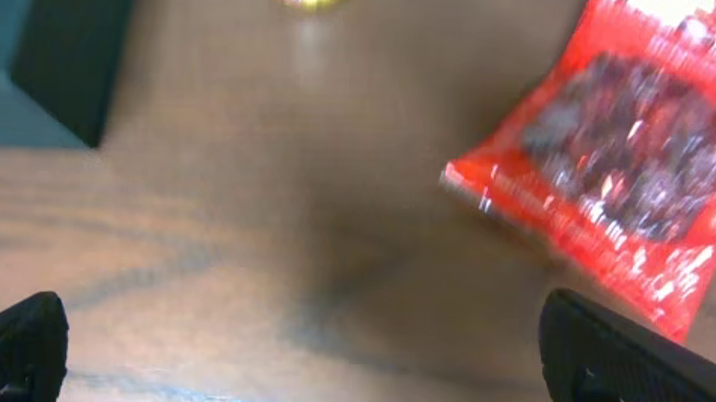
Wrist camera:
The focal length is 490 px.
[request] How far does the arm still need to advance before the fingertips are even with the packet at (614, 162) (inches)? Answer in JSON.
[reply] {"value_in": 5}
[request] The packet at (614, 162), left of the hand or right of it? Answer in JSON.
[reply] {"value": "right"}
